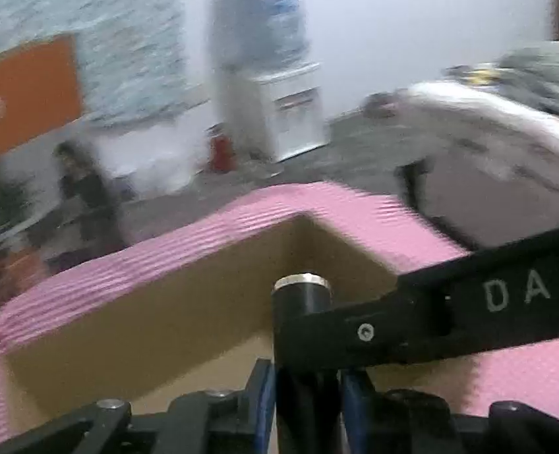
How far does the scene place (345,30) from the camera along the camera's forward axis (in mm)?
2131

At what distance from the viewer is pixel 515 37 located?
102.80 inches

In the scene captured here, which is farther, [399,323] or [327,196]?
[327,196]

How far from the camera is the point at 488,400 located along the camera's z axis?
378 millimetres

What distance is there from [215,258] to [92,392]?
174 millimetres

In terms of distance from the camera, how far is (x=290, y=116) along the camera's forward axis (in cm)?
193.8

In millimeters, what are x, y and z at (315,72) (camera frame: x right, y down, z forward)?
(138, -620, 1909)

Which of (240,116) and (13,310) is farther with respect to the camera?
(240,116)

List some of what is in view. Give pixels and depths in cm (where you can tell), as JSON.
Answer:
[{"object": "black cylinder", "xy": [308, 400], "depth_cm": 13.6}, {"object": "water dispenser", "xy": [267, 51]}, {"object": "cardboard box", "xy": [198, 314], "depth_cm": 45.8}]

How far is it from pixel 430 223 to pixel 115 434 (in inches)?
39.61

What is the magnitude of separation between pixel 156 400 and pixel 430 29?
7.886ft

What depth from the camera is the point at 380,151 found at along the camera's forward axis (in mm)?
1962

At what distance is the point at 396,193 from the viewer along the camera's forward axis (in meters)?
1.674

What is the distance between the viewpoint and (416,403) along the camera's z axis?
0.323 feet

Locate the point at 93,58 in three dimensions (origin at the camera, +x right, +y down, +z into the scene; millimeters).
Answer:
(-713, -648, 1713)

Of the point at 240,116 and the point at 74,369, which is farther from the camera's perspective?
the point at 240,116

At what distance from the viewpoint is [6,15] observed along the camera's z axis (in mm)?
1487

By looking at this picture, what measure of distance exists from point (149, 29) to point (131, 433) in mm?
1925
